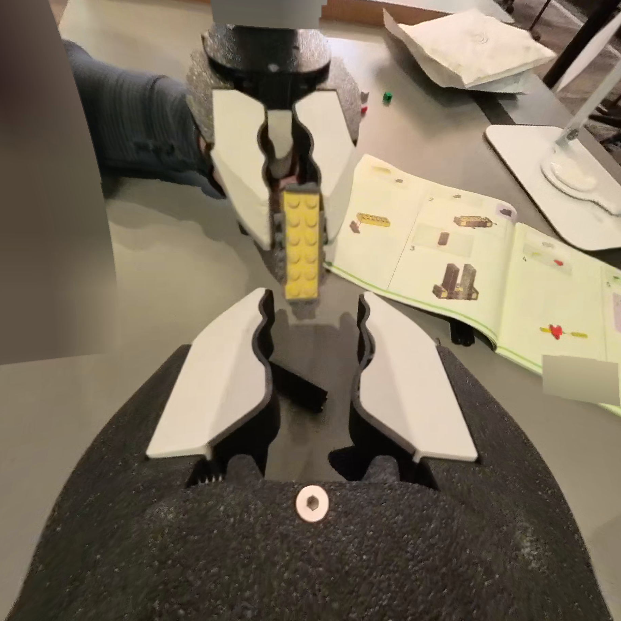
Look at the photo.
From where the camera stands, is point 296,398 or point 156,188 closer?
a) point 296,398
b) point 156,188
a)
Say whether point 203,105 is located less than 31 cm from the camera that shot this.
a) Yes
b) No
a)
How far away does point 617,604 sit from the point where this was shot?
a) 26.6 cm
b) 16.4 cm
b)
